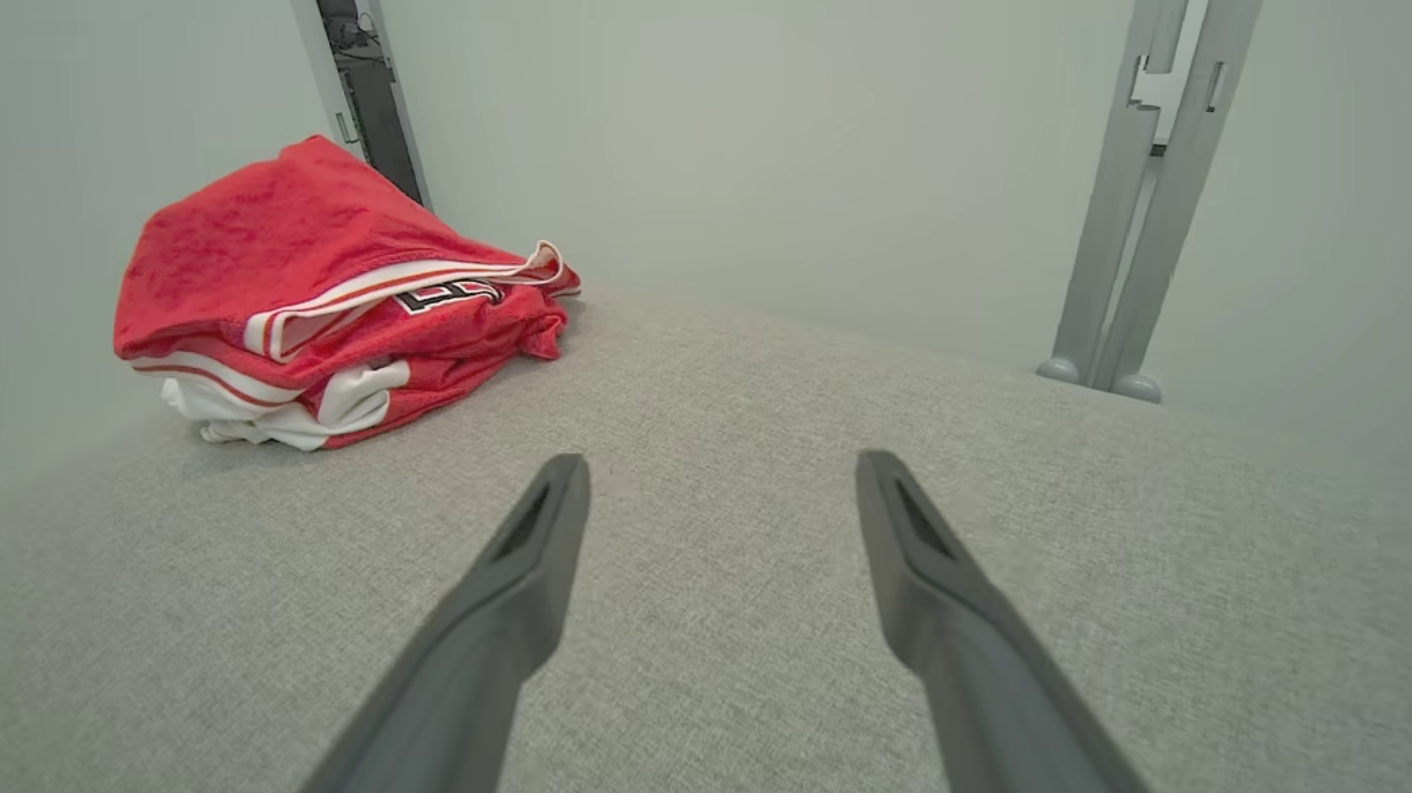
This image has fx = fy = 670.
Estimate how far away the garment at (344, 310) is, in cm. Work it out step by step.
Actual size: about 15.5 cm
Opposite edges: (278, 157), (395, 425)
Size in the image = sqrt((395 - 278)^2 + (425 - 157)^2) = 292 px
Distance = focal length * actual size / size in the image = 670 * 15.5 / 292 = 35.6 cm
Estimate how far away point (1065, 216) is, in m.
0.585
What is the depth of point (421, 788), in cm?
6.0
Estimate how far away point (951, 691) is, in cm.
7.4
